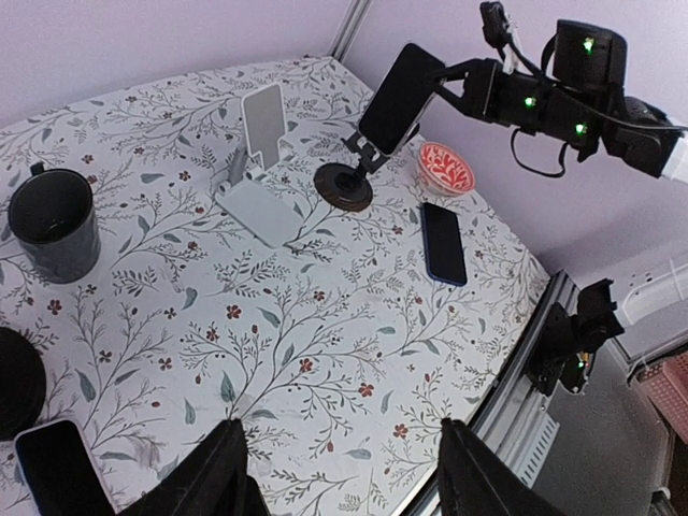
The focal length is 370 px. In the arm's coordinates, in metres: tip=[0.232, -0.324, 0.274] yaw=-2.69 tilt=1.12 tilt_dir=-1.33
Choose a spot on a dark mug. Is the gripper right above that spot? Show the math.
Dark mug: at (51, 212)
Spot straight below the gripper: (227, 462)
Error right in the picture ≈ -0.238 m
Error up in the picture ≈ 0.200 m
Picture right, in the arm's axes = (cos(yaw), sin(yaw)) = (cos(-2.69), sin(-2.69)) = (-0.900, -0.436)
Picture up, in the arm's axes = (-sin(yaw), cos(yaw)) = (0.436, -0.900)
Move = error right × picture right + error up × picture up = -0.238 × (-0.900, -0.436) + 0.200 × (0.436, -0.900) = (0.301, -0.076) m
New position = tip + move = (0.232, -0.324) + (0.301, -0.076) = (0.533, -0.400) m
Distance to move = √(0.301² + (-0.076)²) = 0.310 m
Lined up (within 0.02 m)? 0.310 ≥ 0.02, so no
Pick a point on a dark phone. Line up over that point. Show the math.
Dark phone: at (58, 472)
Spot straight below the gripper: (227, 462)
Error right in the picture ≈ -0.154 m
Error up in the picture ≈ -0.043 m
Picture right, in the arm's axes = (cos(yaw), sin(yaw)) = (cos(-2.69), sin(-2.69)) = (-0.900, -0.436)
Picture up, in the arm's axes = (-sin(yaw), cos(yaw)) = (0.436, -0.900)
Move = error right × picture right + error up × picture up = -0.154 × (-0.900, -0.436) + (-0.043) × (0.436, -0.900) = (0.120, 0.106) m
New position = tip + move = (0.232, -0.324) + (0.120, 0.106) = (0.352, -0.218) m
Distance to move = √(0.120² + 0.106²) = 0.160 m
Lined up to begin with (within 0.02 m)? 0.160 ≥ 0.02, so no
